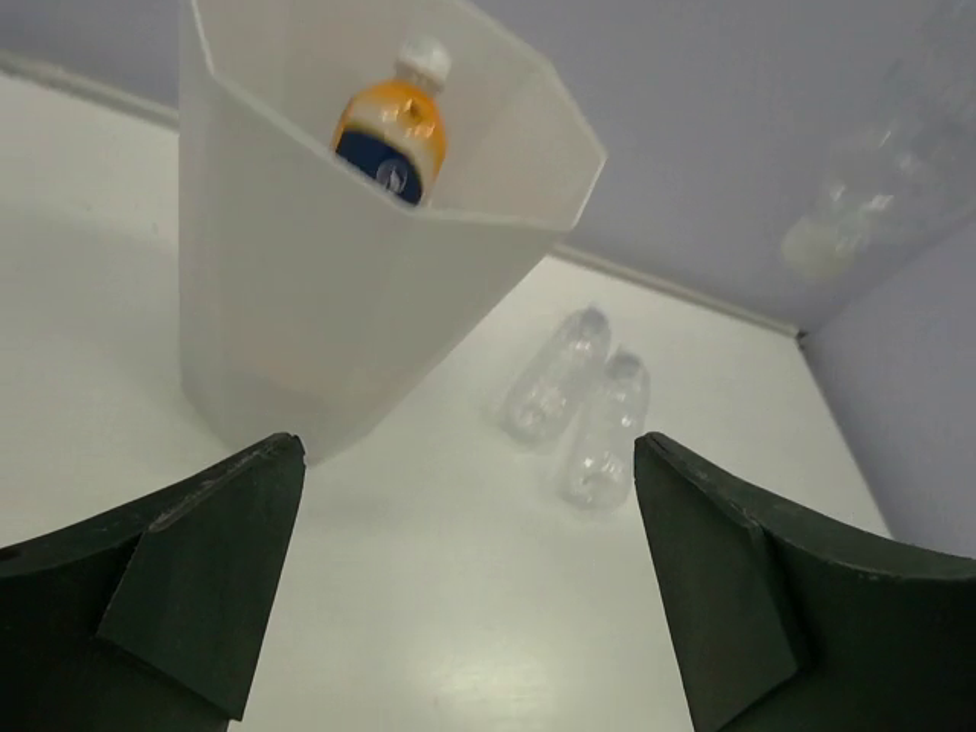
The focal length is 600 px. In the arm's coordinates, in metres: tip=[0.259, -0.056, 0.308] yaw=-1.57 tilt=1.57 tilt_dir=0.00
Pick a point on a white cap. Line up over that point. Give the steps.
White cap: at (424, 54)
Spot straight below the gripper: (257, 681)
Offset right in the picture: about -0.019 m, after correcting for the viewing angle (in raw pixels, the point is right of the landing spot)
Offset up in the picture: about 0.275 m
Picture right, in the arm's axes = (cos(yaw), sin(yaw)) = (cos(-1.57), sin(-1.57)) = (0.001, -1.000)
Picture up, in the arm's axes = (-sin(yaw), cos(yaw)) = (1.000, 0.001)
Move = offset right * picture right + offset up * picture up = -0.019 * (0.001, -1.000) + 0.275 * (1.000, 0.001) = (0.275, 0.019) m
Goal = tip + move = (0.259, -0.056) + (0.275, 0.019) = (0.534, -0.037) m
Length of the move = sqrt(0.275^2 + 0.019^2) = 0.276 m
Lined up before the move (within 0.02 m)? 0.276 >= 0.02, so no
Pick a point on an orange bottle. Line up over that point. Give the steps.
Orange bottle: at (391, 136)
Spot straight below the gripper: (257, 681)
Offset right in the picture: about -0.023 m, after correcting for the viewing angle (in raw pixels, the point is right of the landing spot)
Offset up in the picture: about 0.223 m
Picture right, in the arm's axes = (cos(yaw), sin(yaw)) = (cos(-1.57), sin(-1.57)) = (0.001, -1.000)
Picture up, in the arm's axes = (-sin(yaw), cos(yaw)) = (1.000, 0.001)
Move = offset right * picture right + offset up * picture up = -0.023 * (0.001, -1.000) + 0.223 * (1.000, 0.001) = (0.223, 0.023) m
Goal = tip + move = (0.259, -0.056) + (0.223, 0.023) = (0.482, -0.033) m
Length of the move = sqrt(0.223^2 + 0.023^2) = 0.224 m
Lined up before the move (within 0.02 m)? 0.224 >= 0.02, so no
